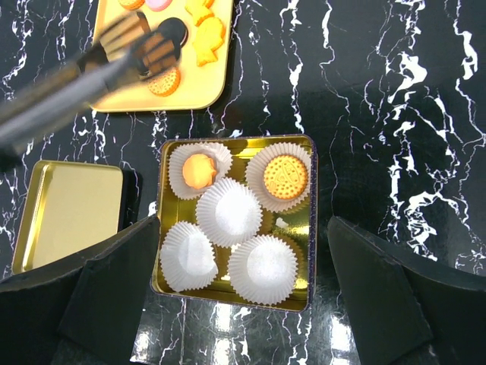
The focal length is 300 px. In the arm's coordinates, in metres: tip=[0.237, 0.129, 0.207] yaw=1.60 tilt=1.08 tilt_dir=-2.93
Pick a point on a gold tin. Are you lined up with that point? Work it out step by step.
Gold tin: pixel (312, 220)
Spot straight below the gripper: (300, 231)
Error right in the image ~ 0.018 m
Error up in the image ~ 0.008 m
Image right, in the arm's axes = (cos(yaw), sin(yaw)) = (cos(1.60), sin(1.60)) = (-0.029, 1.000)
Image up, in the arm's axes = (-sin(yaw), cos(yaw)) = (-1.000, -0.029)
Move = error right * image right + error up * image up = 0.018 * (-0.029, 1.000) + 0.008 * (-1.000, -0.029) = (-0.009, 0.018) m
Target = tip + move = (0.237, 0.129) + (-0.009, 0.018) = (0.228, 0.147) m
Distance to move = sqrt((-0.009)**2 + 0.018**2) = 0.02012 m
Lined up (within 0.02 m)? 0.02012 >= 0.02, so no
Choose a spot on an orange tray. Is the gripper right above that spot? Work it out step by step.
Orange tray: pixel (199, 85)
Spot straight below the gripper: (300, 231)
Error right in the image ~ -0.122 m
Error up in the image ~ 0.191 m
Image right, in the arm's axes = (cos(yaw), sin(yaw)) = (cos(1.60), sin(1.60)) = (-0.029, 1.000)
Image up, in the arm's axes = (-sin(yaw), cos(yaw)) = (-1.000, -0.029)
Move = error right * image right + error up * image up = -0.122 * (-0.029, 1.000) + 0.191 * (-1.000, -0.029) = (-0.187, -0.128) m
Target = tip + move = (0.237, 0.129) + (-0.187, -0.128) = (0.050, 0.001) m
Distance to move = sqrt((-0.187)**2 + (-0.128)**2) = 0.227 m
Lined up (within 0.02 m)? 0.227 >= 0.02, so no
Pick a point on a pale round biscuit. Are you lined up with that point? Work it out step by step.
Pale round biscuit: pixel (285, 176)
Spot straight below the gripper: (300, 231)
Error right in the image ~ -0.011 m
Error up in the image ~ 0.059 m
Image right, in the arm's axes = (cos(yaw), sin(yaw)) = (cos(1.60), sin(1.60)) = (-0.029, 1.000)
Image up, in the arm's axes = (-sin(yaw), cos(yaw)) = (-1.000, -0.029)
Move = error right * image right + error up * image up = -0.011 * (-0.029, 1.000) + 0.059 * (-1.000, -0.029) = (-0.059, -0.013) m
Target = tip + move = (0.237, 0.129) + (-0.059, -0.013) = (0.178, 0.116) m
Distance to move = sqrt((-0.059)**2 + (-0.013)**2) = 0.060 m
Lined up (within 0.02 m)? 0.060 >= 0.02, so no
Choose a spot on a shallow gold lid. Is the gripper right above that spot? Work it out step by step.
Shallow gold lid: pixel (68, 213)
Spot straight below the gripper: (300, 231)
Error right in the image ~ -0.335 m
Error up in the image ~ 0.031 m
Image right, in the arm's axes = (cos(yaw), sin(yaw)) = (cos(1.60), sin(1.60)) = (-0.029, 1.000)
Image up, in the arm's axes = (-sin(yaw), cos(yaw)) = (-1.000, -0.029)
Move = error right * image right + error up * image up = -0.335 * (-0.029, 1.000) + 0.031 * (-1.000, -0.029) = (-0.021, -0.336) m
Target = tip + move = (0.237, 0.129) + (-0.021, -0.336) = (0.216, -0.207) m
Distance to move = sqrt((-0.021)**2 + (-0.336)**2) = 0.337 m
Lined up (within 0.02 m)? 0.337 >= 0.02, so no
